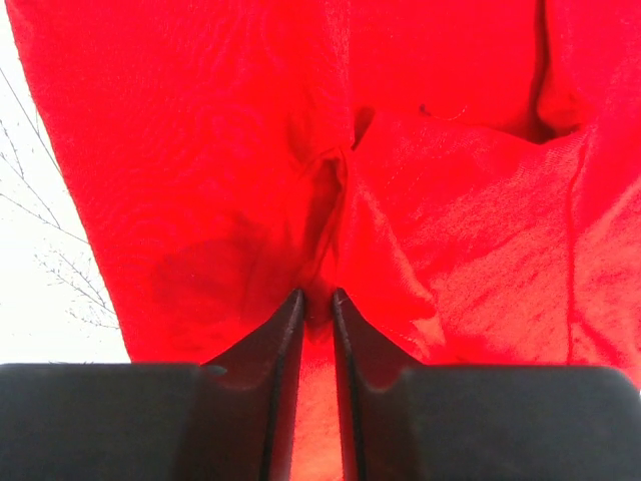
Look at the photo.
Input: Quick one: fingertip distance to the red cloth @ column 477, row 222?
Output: 65 millimeters
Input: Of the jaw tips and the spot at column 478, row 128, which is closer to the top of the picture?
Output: the spot at column 478, row 128
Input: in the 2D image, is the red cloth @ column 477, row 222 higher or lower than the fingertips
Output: higher
